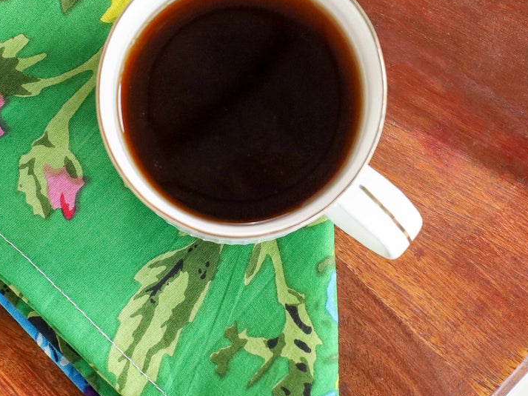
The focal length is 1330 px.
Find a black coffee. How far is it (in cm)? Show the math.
Position in the image: (240, 101)
Edge pixels: (152, 184), (328, 17)
Span in the image = √((328 − 152)² + (184 − 17)²) = 243 px
Actual span ≈ 7.3 cm
Distance = focal length × actual span ÷ span in the image = 1330 × 7.3 ÷ 243 = 40.0 cm
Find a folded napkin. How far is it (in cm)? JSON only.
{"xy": [64, 195], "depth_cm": 42.2}
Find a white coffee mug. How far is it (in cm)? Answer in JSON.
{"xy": [346, 186], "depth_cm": 37.4}
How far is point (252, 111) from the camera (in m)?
0.405
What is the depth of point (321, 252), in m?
0.420
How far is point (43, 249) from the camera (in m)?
0.422
